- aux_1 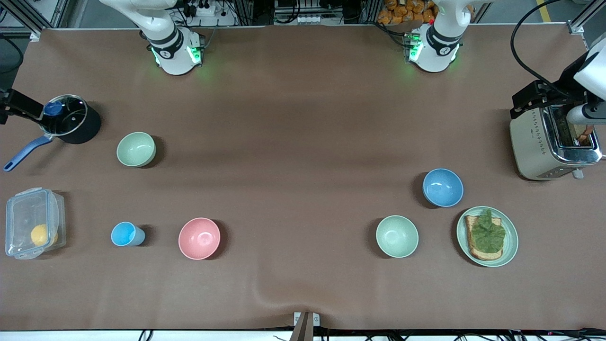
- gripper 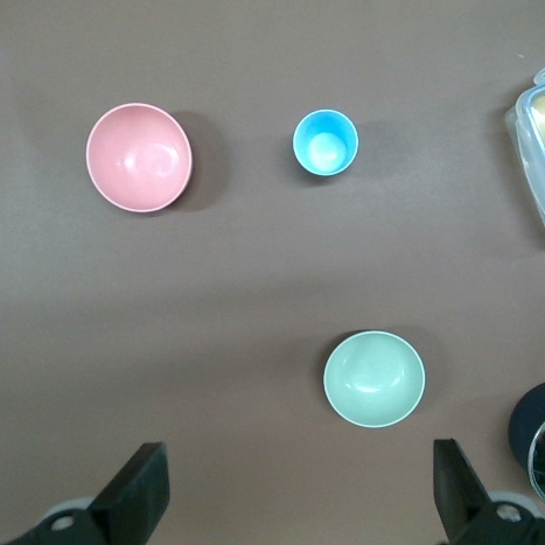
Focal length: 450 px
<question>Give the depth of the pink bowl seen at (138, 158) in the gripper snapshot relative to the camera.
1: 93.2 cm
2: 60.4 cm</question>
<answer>2: 60.4 cm</answer>
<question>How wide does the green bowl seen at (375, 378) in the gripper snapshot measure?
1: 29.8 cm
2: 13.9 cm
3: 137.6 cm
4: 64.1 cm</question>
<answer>2: 13.9 cm</answer>
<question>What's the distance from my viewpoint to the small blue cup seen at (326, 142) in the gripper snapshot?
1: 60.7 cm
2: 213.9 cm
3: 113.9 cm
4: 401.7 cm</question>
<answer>1: 60.7 cm</answer>
